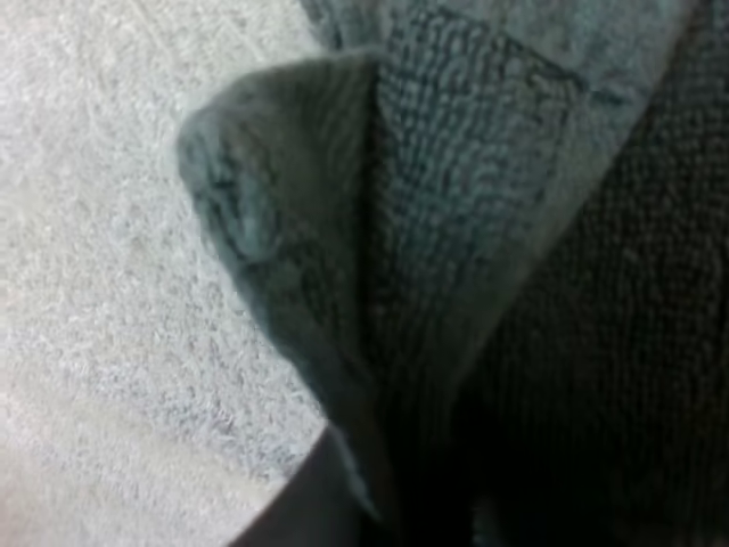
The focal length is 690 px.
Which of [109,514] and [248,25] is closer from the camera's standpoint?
[248,25]

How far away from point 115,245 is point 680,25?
17.4cm

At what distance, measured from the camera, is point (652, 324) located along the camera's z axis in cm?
12.6

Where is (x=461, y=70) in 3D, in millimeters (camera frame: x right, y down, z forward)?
(14, -35, 113)

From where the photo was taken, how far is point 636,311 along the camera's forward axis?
12.6 centimetres

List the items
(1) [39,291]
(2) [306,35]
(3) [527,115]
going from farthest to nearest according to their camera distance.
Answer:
(1) [39,291], (2) [306,35], (3) [527,115]

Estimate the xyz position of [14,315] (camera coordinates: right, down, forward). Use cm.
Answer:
(-13.8, 1.2, 26.9)

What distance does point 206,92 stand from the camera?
0.181 metres

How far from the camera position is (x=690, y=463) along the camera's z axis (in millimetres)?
131

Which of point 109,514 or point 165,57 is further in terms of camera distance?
point 109,514

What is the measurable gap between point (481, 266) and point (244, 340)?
10.6cm

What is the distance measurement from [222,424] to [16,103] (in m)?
0.122

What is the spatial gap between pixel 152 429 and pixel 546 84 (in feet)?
0.620

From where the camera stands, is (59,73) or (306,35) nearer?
(306,35)

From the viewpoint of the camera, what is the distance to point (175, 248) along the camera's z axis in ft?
0.679

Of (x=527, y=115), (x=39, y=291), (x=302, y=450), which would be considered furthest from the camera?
(x=39, y=291)

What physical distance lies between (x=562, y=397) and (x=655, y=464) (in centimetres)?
2.2

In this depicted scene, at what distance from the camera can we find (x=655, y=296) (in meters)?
0.124

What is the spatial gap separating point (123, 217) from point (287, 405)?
7.7 cm

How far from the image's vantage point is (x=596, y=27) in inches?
4.35

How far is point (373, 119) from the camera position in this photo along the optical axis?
0.393 ft

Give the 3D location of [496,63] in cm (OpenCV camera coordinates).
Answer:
(2.0, -3.6, 11.2)

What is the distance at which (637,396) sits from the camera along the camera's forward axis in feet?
0.427
